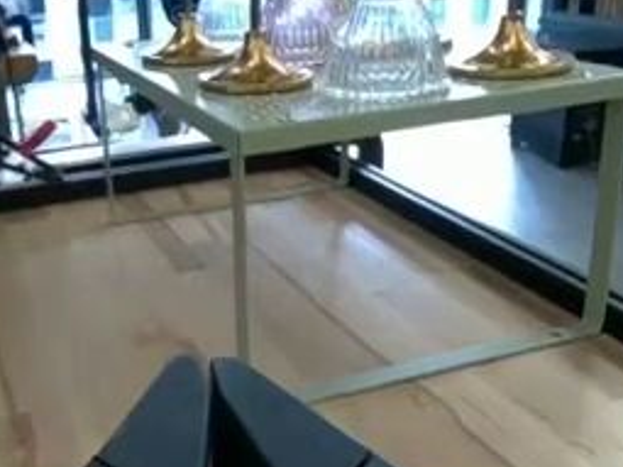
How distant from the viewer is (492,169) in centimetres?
358.9

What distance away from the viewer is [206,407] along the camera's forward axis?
0.09 m

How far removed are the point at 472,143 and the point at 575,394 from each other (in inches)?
143.53

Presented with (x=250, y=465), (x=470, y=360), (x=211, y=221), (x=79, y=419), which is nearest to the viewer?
(x=250, y=465)

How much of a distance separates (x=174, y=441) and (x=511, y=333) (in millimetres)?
456

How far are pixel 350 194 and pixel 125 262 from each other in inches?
9.41

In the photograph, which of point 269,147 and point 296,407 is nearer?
point 296,407

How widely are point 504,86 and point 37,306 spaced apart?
326 mm

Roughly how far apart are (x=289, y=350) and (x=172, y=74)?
0.631 feet

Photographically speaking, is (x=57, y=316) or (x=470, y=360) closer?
(x=470, y=360)

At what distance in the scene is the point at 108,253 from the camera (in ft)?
2.05

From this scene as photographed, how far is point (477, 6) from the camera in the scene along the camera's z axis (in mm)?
3874

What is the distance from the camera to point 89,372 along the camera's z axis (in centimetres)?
45.2

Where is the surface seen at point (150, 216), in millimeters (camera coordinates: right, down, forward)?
(-145, -16, 707)

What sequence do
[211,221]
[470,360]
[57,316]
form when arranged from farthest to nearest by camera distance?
[211,221] → [57,316] → [470,360]

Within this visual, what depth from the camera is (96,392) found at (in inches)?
17.14

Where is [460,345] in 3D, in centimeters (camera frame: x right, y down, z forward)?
(8.5, 6.7, 49.7)

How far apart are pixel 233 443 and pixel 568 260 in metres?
0.51

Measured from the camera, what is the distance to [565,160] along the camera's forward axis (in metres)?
3.62

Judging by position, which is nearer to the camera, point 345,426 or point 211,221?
point 345,426

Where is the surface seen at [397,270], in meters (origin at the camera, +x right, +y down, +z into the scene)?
(0.059, 0.027, 0.601)

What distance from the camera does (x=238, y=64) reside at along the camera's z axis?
464 millimetres

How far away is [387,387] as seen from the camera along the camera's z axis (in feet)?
1.48
